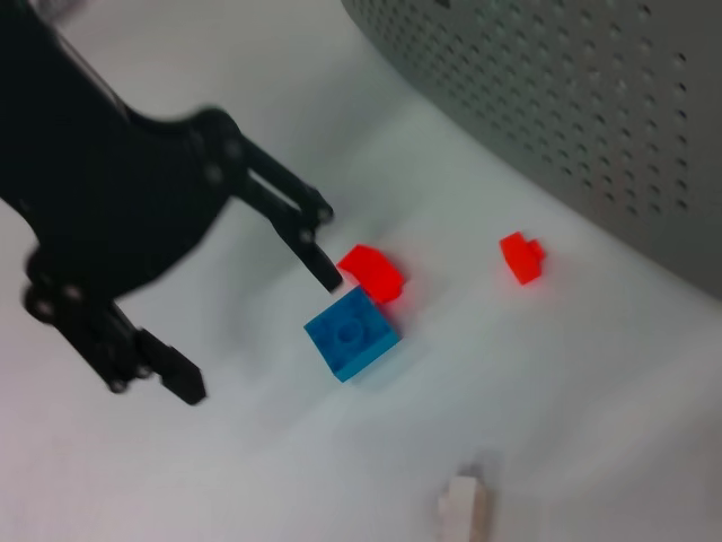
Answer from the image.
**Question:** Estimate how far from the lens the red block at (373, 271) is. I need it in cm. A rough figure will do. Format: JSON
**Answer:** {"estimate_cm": 31}

